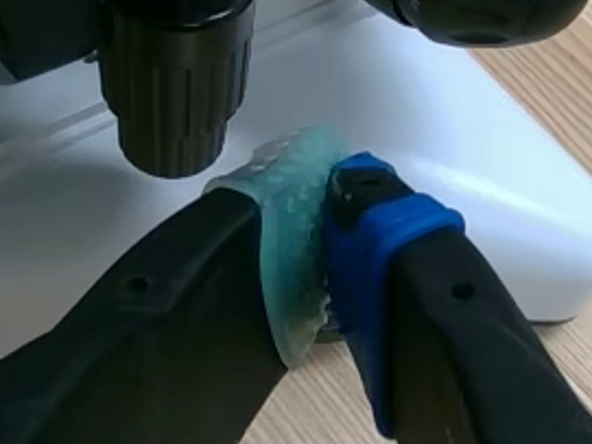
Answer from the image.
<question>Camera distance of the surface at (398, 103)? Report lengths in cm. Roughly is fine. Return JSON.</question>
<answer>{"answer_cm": 23}</answer>
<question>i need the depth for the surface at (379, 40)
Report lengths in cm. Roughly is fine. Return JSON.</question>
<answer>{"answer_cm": 24}</answer>
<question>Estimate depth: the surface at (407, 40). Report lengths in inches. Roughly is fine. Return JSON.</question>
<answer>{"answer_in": 9}</answer>
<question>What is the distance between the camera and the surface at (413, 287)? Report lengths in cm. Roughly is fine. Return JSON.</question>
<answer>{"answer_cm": 9}</answer>
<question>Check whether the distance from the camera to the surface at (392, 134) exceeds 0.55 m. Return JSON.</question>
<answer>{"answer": false}</answer>
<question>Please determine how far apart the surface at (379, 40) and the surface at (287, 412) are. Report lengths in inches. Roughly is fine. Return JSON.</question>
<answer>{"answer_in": 4}</answer>
